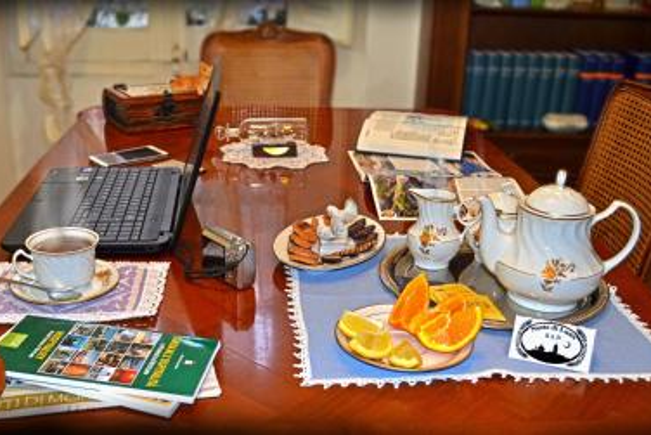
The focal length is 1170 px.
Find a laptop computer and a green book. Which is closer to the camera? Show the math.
Laptop computer: pixel (120, 198), depth ~ 153.5 cm
Green book: pixel (108, 357), depth ~ 111.2 cm
Compare the depths: 111.2 < 153.5
Answer: green book
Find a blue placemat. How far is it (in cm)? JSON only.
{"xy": [489, 347], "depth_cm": 116.4}
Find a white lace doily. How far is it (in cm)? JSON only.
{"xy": [99, 309], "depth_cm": 123.5}
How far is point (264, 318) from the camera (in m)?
1.23
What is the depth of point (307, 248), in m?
1.37
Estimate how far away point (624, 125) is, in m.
1.72
